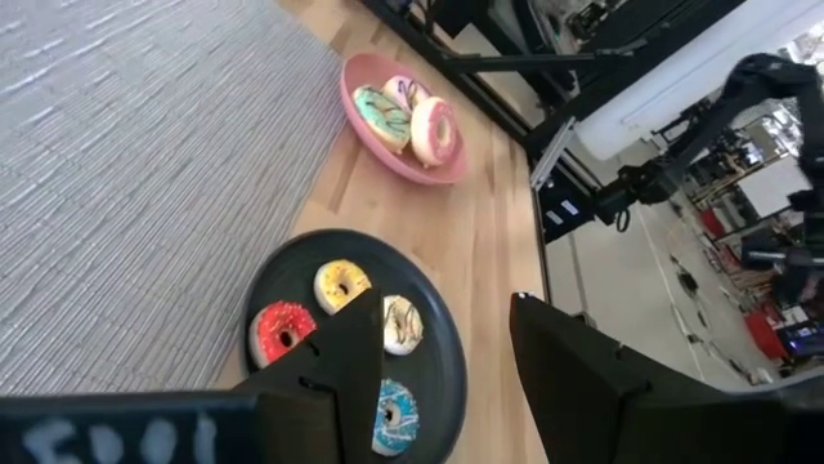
- Estimate the camera's range to the black plate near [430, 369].
1. 4.0 centimeters 2. 35.4 centimeters 3. 17.1 centimeters 4. 8.2 centimeters
- 2
- From the tips of the fingers, how far is it to the red donut near [281, 328]?
1. 38.0 centimeters 2. 19.6 centimeters
- 2
- From the fingertips, how far forward (along the gripper axis) is the yellow donut near [341, 281]?
1. 79.1 centimeters 2. 19.8 centimeters 3. 9.9 centimeters 4. 39.6 centimeters
- 2
- Right or left: which way to slide the gripper toward the yellow donut near [341, 281]?
1. left 2. right
- 1
- To point my fingers straight at the black plate, up or down in my image?
1. down 2. up
- 1
